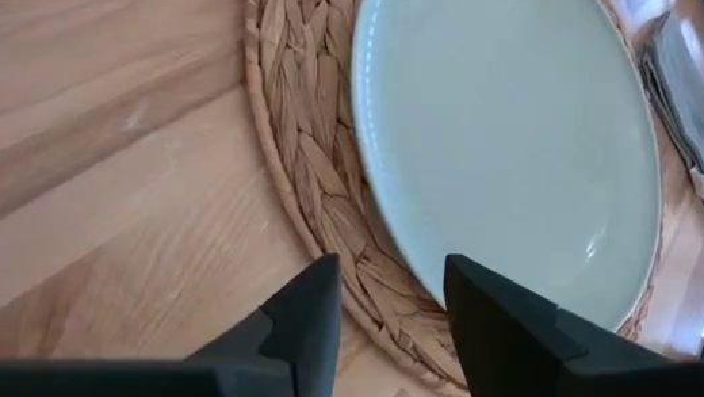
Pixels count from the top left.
Prompt: How far apart are the jaw tips and the plate near 505,129, in cm? Just the number.
Response: 18.6

